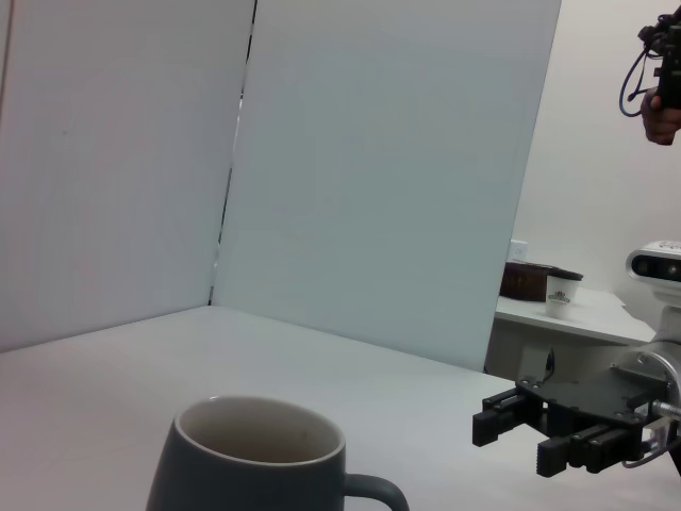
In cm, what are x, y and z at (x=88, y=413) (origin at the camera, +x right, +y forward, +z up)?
(-19.4, 51.9, -12.3)

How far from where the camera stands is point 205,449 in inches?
10.43

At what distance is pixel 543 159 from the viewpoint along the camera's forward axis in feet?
7.675

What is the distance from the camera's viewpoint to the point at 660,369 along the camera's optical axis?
0.469 metres

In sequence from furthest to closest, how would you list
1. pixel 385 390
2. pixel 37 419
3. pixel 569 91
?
1. pixel 569 91
2. pixel 385 390
3. pixel 37 419

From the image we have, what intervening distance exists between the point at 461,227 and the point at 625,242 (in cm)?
164.9

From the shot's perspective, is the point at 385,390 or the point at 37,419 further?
the point at 385,390

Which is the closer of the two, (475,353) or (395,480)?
(395,480)

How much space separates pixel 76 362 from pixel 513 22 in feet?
2.151

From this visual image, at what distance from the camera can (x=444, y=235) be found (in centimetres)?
88.5

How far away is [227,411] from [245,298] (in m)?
0.664

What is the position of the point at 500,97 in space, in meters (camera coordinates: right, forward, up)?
(0.217, 0.846, 0.209)

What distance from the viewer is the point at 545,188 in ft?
7.705

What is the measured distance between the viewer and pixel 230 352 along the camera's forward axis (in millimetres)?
760

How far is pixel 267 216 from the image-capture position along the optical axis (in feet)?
3.134

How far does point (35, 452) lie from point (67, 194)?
11.63 inches

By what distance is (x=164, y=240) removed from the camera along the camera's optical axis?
0.835 meters

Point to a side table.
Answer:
(596, 316)
